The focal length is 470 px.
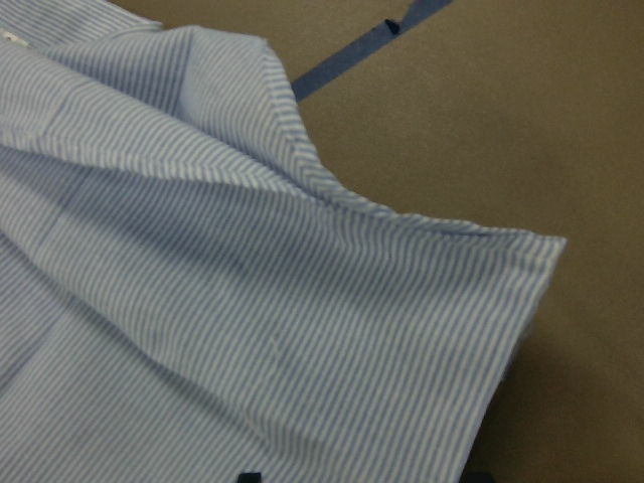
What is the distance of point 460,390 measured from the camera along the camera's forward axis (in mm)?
141

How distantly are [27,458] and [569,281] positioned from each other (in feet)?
0.670

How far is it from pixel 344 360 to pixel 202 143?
0.086 metres

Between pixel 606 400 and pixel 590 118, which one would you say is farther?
pixel 590 118

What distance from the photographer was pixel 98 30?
0.219 meters

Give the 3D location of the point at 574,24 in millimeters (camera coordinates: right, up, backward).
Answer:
(97, 83, -179)

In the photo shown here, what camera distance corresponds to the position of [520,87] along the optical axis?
0.583ft

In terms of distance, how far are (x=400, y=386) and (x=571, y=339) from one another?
0.198ft

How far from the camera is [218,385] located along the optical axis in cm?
16.2

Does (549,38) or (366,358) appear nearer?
(366,358)

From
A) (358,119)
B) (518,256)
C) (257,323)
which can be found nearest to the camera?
(518,256)

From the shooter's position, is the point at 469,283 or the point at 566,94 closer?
the point at 469,283

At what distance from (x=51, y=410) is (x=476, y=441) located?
0.155 meters

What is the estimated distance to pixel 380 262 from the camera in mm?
157

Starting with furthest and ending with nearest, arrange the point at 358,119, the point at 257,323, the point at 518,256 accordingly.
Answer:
the point at 358,119 > the point at 257,323 > the point at 518,256

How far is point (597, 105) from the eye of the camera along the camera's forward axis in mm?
170

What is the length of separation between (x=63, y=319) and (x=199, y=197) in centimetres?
7.5

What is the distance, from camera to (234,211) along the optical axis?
0.179 m

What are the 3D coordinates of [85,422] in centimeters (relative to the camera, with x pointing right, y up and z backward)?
(-8.8, -6.8, -17.2)

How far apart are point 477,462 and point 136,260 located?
14.0 cm

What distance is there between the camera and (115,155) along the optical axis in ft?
0.497

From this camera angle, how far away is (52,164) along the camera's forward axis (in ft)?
0.615

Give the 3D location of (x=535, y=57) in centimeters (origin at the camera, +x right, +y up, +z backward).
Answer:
(8.2, 7.0, -17.9)
